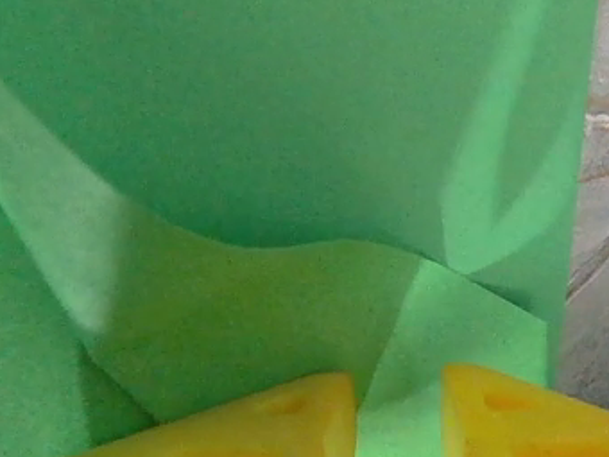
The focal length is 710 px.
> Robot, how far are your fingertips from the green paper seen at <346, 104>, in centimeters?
4.2 cm away.
